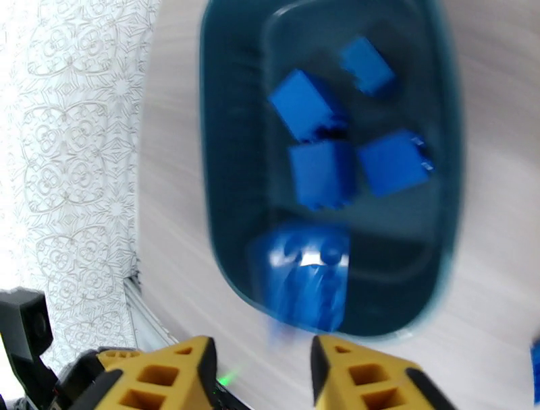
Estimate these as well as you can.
- shift to point the gripper at the teal container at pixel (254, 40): Left: 1.4 cm; up: 11.4 cm
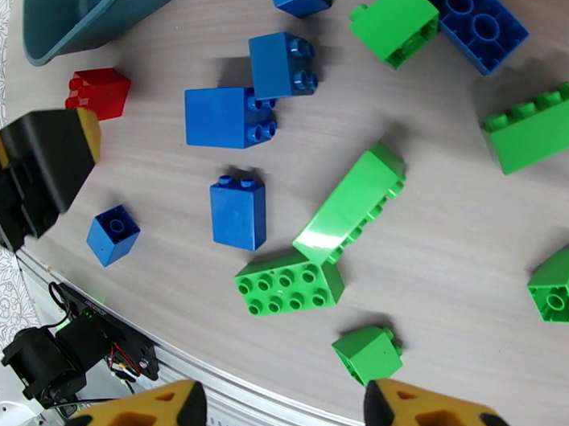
- shift to point the gripper at the small green brick at pixel (398, 22): Right: 3.7 cm; up: 10.5 cm
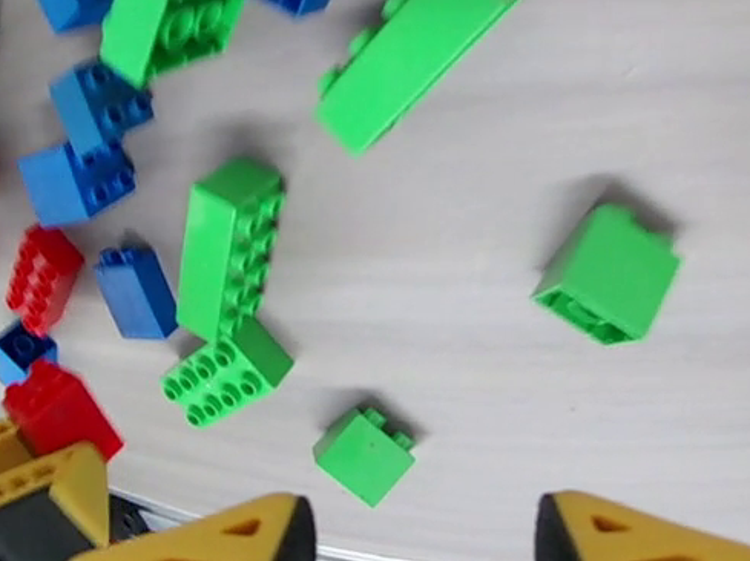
- shift to point the gripper at the long green brick at pixel (437, 19): Left: 0.2 cm; up: 5.3 cm
